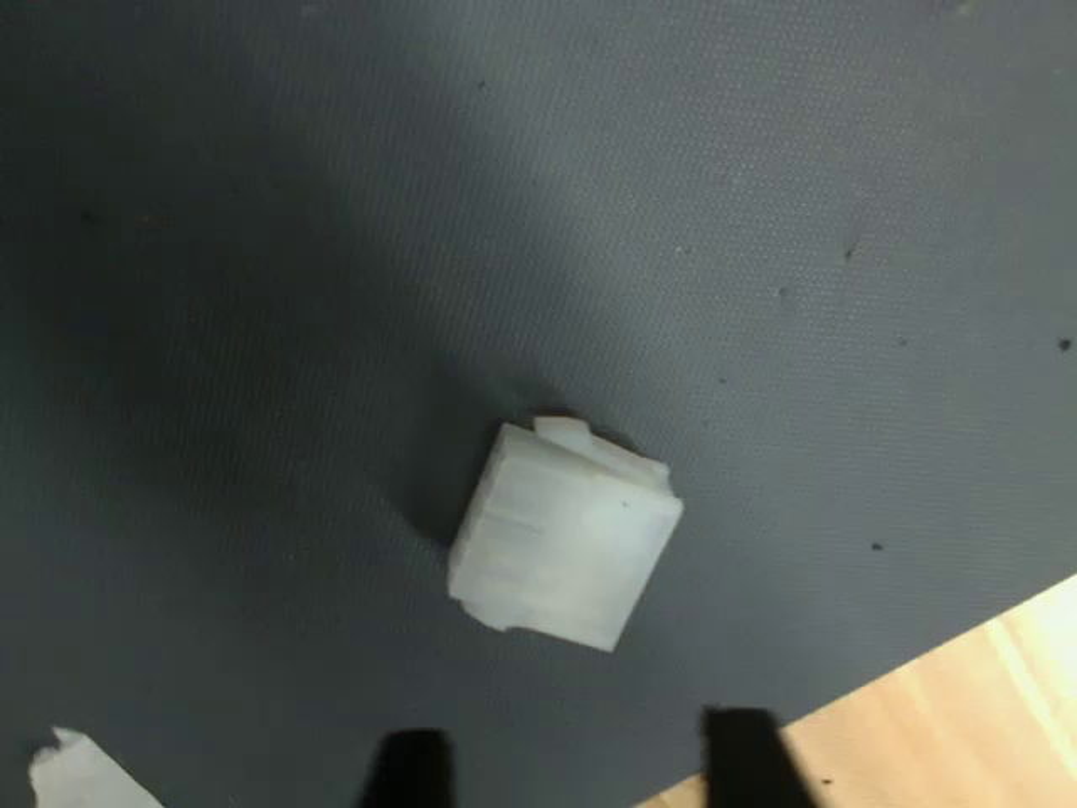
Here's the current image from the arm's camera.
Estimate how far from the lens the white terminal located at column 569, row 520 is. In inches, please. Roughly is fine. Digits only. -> 5
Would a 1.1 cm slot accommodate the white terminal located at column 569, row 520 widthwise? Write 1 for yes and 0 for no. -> 0
